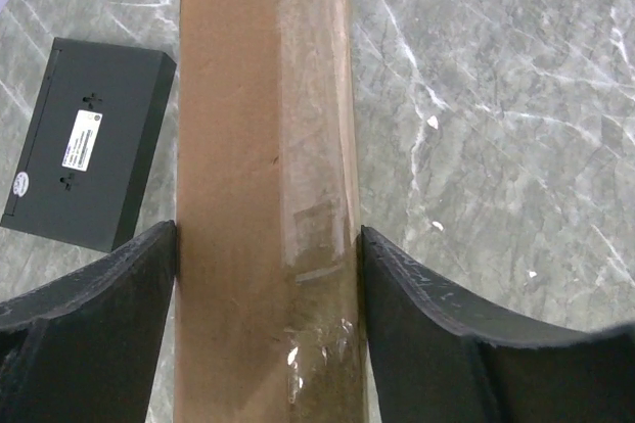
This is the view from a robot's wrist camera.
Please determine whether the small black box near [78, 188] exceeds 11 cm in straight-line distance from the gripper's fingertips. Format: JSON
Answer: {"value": true}
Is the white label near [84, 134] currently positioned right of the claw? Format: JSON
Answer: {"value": false}
